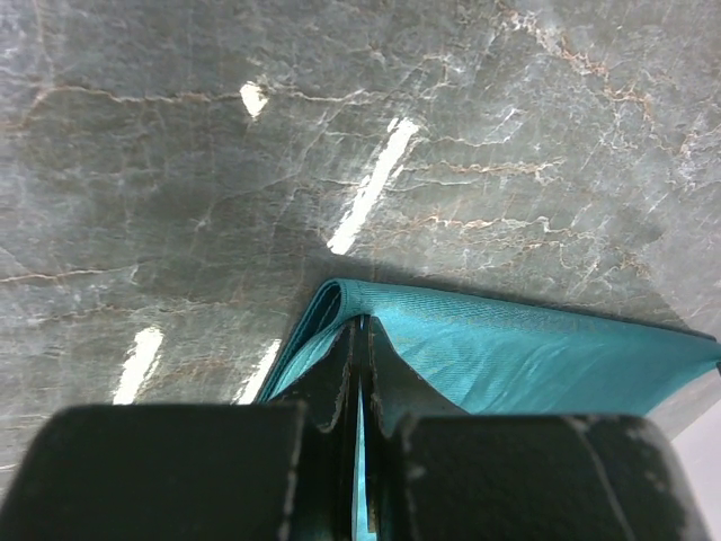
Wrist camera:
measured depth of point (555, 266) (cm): 20
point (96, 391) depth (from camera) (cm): 13
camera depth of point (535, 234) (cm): 18
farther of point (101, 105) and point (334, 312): point (334, 312)
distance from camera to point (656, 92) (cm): 16
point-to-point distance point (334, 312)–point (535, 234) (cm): 9
